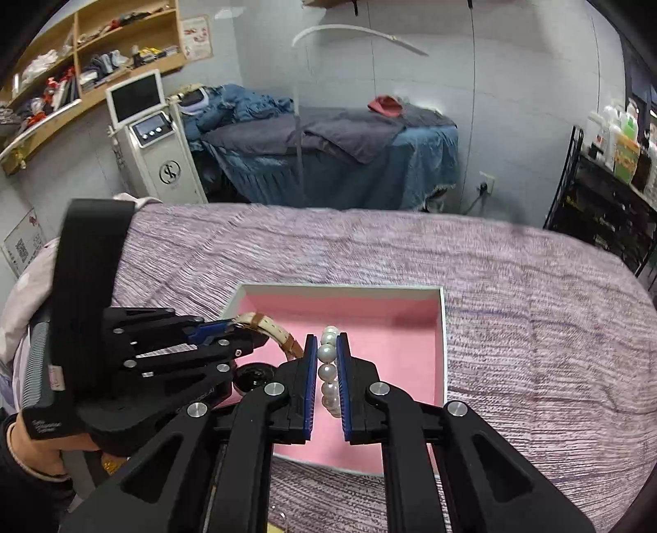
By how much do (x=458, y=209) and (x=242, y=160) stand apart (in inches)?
47.38

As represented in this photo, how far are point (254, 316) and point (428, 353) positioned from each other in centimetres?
15.0

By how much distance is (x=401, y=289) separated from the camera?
0.204 meters

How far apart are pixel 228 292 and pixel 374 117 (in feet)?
2.299

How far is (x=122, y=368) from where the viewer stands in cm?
8.6

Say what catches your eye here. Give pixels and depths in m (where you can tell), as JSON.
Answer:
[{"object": "box", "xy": [442, 349], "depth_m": 0.158}, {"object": "wristwatch", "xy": [271, 332], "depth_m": 0.159}, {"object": "pearl bracelet", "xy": [327, 371]}]

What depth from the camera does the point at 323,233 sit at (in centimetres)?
37.0

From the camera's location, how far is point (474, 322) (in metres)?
0.212

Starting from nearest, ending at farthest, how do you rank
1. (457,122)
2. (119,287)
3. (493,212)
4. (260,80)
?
(119,287) → (457,122) → (493,212) → (260,80)

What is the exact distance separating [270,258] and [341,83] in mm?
1514

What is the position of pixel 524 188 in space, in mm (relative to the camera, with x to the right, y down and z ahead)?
(907, -406, 847)

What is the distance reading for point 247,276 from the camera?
32.7 cm

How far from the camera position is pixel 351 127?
2.271ft

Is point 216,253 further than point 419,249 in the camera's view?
Yes

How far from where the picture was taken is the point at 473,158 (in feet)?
3.228

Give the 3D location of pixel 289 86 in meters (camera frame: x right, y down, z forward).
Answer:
(-0.306, -1.505, 1.567)

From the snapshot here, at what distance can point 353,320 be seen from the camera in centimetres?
24.4

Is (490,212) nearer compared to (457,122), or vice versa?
(457,122)
